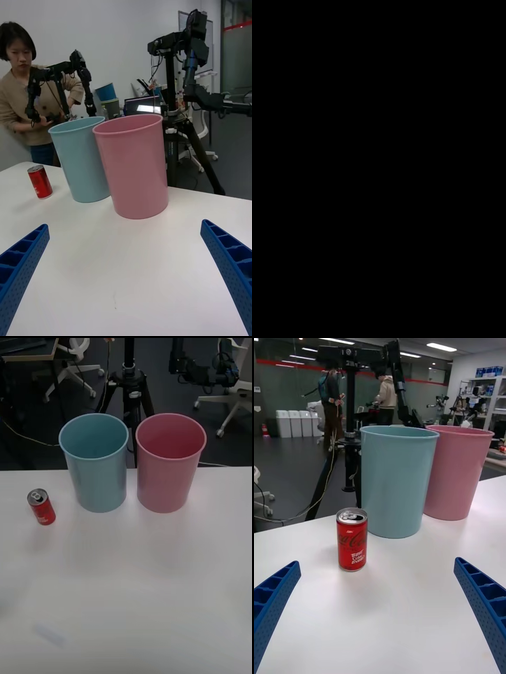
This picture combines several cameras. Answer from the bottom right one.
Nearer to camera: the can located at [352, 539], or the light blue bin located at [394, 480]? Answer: The can is nearer the lens.
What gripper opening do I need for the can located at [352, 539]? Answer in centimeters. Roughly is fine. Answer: Around 5 centimeters, I'd say.
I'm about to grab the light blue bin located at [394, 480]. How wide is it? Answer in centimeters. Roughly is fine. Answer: Around 14 centimeters across.
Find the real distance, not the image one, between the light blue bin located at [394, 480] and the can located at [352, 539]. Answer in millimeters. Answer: Best guess: 140 millimeters.
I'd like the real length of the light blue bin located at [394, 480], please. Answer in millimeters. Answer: Looks like 270 millimeters.
